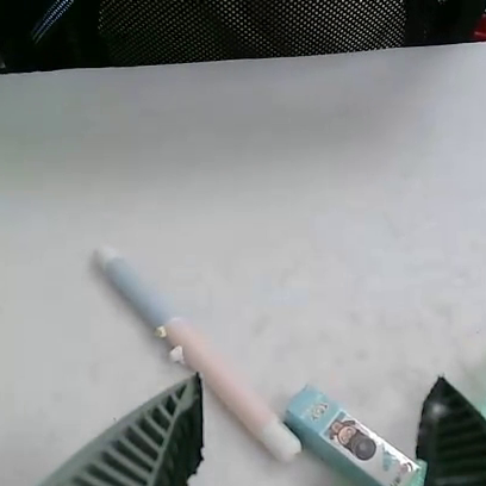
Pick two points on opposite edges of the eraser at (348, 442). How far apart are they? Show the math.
True size ≈ 1.8 cm
Opposite edges: (331, 465), (362, 424)
Size in the image = √((362 - 331)² + (465 - 424)²) = 51 px
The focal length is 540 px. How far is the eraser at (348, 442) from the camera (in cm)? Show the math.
Depth = focal length × true size / size in the image = 540 × 1.8 / 51 = 19.1 cm
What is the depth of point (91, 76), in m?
0.364
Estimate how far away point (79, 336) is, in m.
0.238
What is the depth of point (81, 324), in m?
0.242
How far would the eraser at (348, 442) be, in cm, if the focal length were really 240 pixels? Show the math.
Depth = focal length × true size / size in the image = 240 × 1.8 / 51 = 8.5 cm
